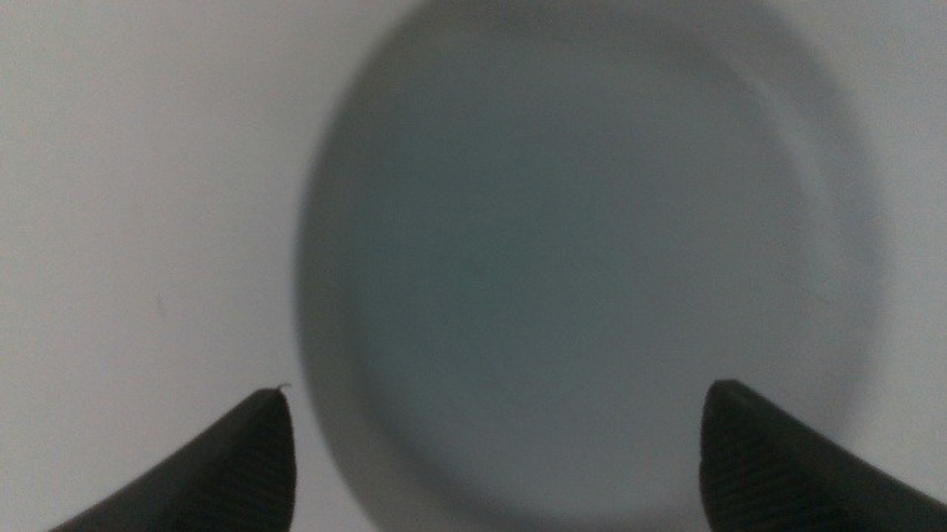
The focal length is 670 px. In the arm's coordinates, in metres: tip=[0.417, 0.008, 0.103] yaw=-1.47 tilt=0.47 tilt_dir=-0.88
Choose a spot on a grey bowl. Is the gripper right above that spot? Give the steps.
Grey bowl: pixel (592, 237)
Where the gripper would land: (382, 350)
Gap right in the picture ≈ 0.069 m
Gap up in the picture ≈ 0.029 m
Picture right, in the arm's axes = (cos(yaw), sin(yaw)) = (cos(-1.47), sin(-1.47)) = (0.101, -0.995)
Picture up, in the arm's axes = (-sin(yaw), cos(yaw)) = (0.995, 0.101)
Move = gap right · picture right + gap up · picture up = 0.069 · (0.101, -0.995) + 0.029 · (0.995, 0.101) = (0.036, -0.066) m
Target = tip + move = (0.417, 0.008) + (0.036, -0.066) = (0.453, -0.058) m
Distance to move = √(0.036² + (-0.066)²) = 0.075 m
Lined up (within 0.02 m)? 0.075 ≥ 0.02, so no
